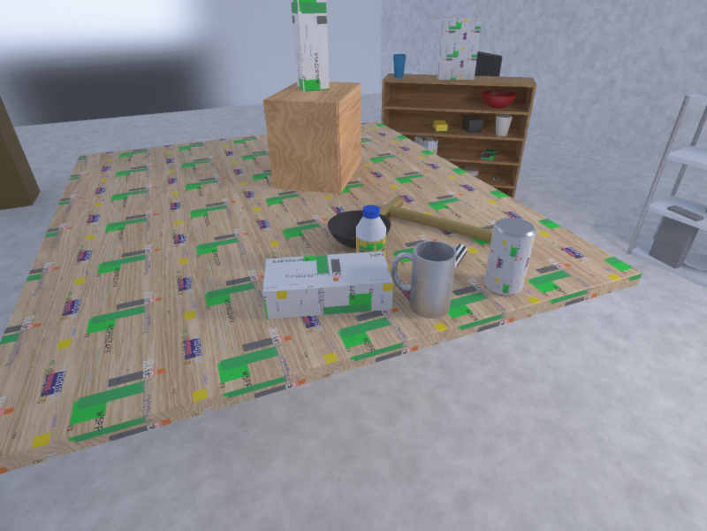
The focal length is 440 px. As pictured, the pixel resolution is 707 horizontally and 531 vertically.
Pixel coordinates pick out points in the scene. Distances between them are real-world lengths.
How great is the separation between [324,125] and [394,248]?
0.373 m

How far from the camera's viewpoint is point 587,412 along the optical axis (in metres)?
1.314

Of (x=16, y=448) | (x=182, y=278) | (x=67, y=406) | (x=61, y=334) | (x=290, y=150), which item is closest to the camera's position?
(x=16, y=448)

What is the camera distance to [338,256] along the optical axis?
30.34 inches

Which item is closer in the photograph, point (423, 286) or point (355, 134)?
point (423, 286)

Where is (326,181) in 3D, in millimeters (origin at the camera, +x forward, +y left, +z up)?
(1135, 70, 216)

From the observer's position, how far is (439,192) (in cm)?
114.5

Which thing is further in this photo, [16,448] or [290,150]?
[290,150]

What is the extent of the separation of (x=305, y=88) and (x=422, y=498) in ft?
3.556

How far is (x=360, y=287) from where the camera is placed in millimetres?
699

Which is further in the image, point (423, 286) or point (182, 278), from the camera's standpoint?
point (182, 278)

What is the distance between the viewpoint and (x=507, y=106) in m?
2.322

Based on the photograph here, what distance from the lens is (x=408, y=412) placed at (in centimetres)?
132.0

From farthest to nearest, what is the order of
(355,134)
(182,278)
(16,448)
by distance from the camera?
(355,134)
(182,278)
(16,448)

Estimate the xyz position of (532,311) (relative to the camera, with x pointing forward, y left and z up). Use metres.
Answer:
(0.752, -0.306, -0.079)

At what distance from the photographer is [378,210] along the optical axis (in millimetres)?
763

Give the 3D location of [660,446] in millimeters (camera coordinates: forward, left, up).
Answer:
(1216, -851, -501)

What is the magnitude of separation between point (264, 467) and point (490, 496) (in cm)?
58.8

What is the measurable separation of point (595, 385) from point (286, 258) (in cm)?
116.3

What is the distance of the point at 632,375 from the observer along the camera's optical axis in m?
1.436

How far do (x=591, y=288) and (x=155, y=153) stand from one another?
4.348 ft

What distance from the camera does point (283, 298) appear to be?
2.278ft

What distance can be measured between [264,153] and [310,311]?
869mm
